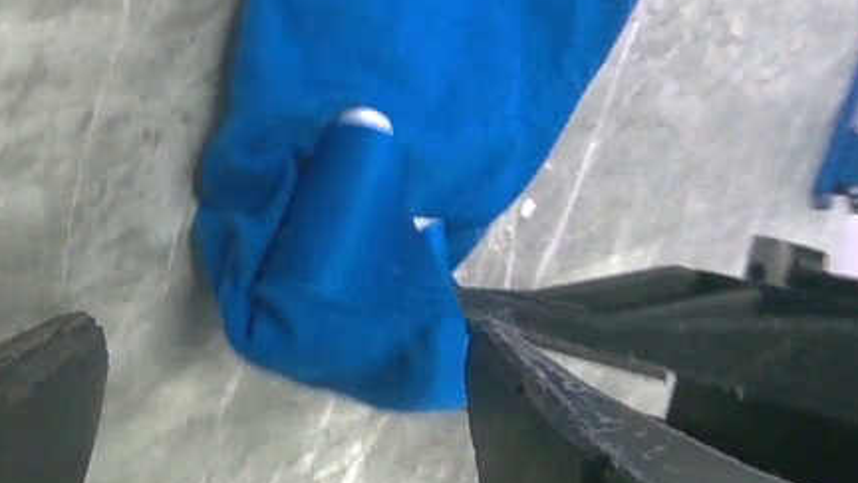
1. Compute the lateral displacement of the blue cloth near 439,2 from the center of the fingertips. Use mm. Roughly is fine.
31 to the right
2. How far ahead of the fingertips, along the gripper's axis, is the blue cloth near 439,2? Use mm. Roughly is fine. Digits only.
60
